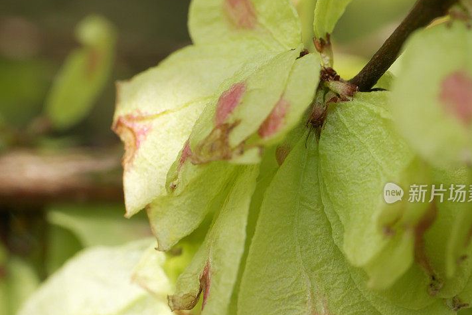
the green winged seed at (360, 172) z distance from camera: 0.072 meters
